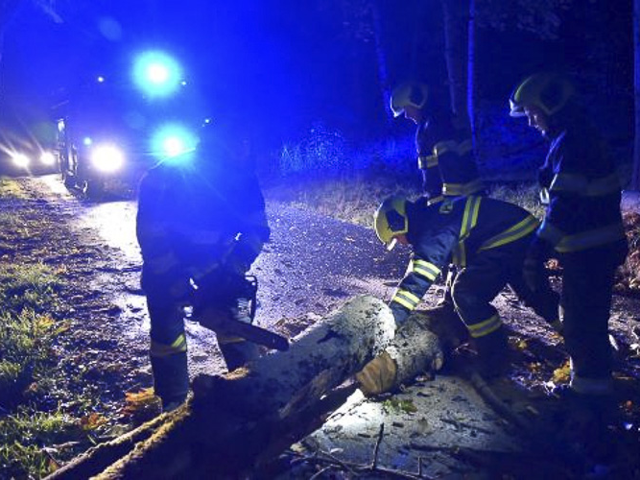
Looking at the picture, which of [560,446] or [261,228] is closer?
[560,446]

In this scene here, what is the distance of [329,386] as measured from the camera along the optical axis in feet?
9.67

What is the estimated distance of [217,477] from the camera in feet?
7.34

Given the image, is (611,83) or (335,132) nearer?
(611,83)

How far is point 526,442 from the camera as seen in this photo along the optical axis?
3059 mm

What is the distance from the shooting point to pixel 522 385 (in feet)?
12.2

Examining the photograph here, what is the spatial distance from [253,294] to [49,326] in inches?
113

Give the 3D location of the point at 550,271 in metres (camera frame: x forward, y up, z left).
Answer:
(6.45, -0.43, -3.20)

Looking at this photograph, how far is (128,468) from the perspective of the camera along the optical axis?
81.7 inches

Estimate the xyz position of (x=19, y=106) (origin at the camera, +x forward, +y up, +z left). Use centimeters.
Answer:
(3119, 884, 1981)

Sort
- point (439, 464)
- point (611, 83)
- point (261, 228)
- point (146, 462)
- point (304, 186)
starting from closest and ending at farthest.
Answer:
1. point (146, 462)
2. point (439, 464)
3. point (261, 228)
4. point (611, 83)
5. point (304, 186)

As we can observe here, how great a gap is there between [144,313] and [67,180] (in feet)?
47.0

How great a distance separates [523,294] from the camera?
12.9 feet

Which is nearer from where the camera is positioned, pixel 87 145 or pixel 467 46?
pixel 467 46

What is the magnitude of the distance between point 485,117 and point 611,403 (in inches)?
434

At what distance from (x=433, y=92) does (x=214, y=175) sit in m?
3.69

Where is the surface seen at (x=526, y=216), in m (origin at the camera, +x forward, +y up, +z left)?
(3.69, 0.19, -1.64)

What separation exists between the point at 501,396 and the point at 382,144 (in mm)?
11294

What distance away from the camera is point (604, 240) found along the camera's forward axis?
3.12 m

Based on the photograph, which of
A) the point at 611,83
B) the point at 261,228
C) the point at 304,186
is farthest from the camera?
the point at 304,186

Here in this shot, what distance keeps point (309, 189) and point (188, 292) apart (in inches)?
448

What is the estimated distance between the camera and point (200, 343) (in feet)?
16.2

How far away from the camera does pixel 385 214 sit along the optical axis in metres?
3.66
